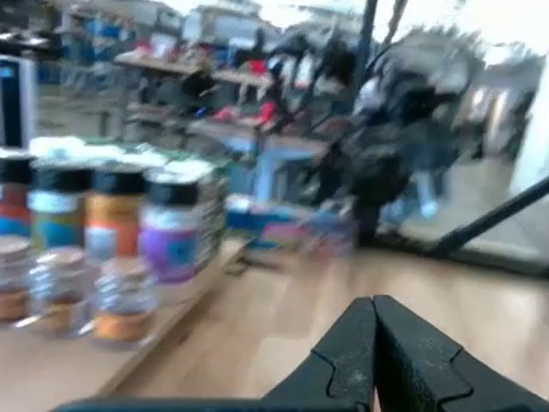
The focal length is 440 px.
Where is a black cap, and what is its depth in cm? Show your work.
Location: (3, 166)
Edges: (3, 182), (5, 150)
Size in the image = sqrt((5 - 3)**2 + (182 - 150)**2) = 32 px
Physical size ~ 2.6 cm
Depth = focal length * physical size / size in the image = 440 * 2.6 / 32 = 35.8 cm
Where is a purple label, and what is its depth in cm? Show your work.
Location: (167, 247)
Edges: (142, 255), (195, 257)
Size in the image = sqrt((195 - 142)**2 + (257 - 255)**2) = 53 px
Physical size ~ 4.3 cm
Depth = focal length * physical size / size in the image = 440 * 4.3 / 53 = 35.7 cm
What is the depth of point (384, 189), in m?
0.728
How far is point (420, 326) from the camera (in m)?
0.084
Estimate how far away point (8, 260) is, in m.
0.299
